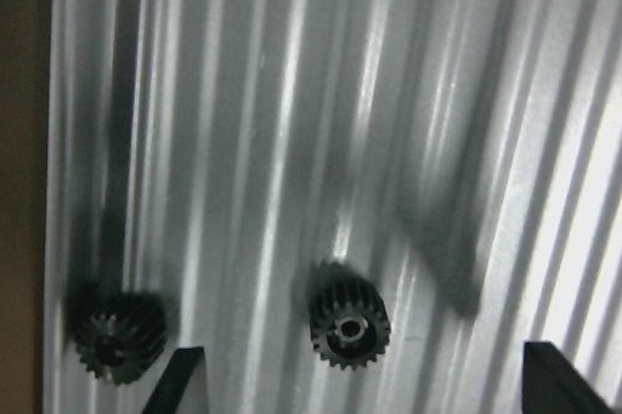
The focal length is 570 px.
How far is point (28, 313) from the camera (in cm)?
16.0
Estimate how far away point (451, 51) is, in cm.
14.3
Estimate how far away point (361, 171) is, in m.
0.151
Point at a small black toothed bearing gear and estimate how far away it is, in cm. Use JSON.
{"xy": [348, 315], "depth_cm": 14.9}
